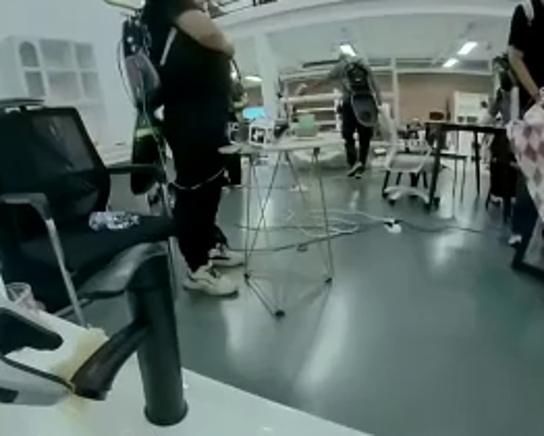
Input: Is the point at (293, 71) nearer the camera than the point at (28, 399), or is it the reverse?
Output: point at (28, 399)
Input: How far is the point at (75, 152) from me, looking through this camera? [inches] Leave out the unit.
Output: 47.2
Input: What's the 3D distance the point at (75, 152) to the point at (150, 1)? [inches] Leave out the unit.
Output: 28.9
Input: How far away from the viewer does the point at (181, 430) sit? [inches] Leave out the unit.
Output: 10.0
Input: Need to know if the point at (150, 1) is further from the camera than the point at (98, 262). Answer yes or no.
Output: Yes.
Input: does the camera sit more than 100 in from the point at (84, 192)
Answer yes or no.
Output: No.
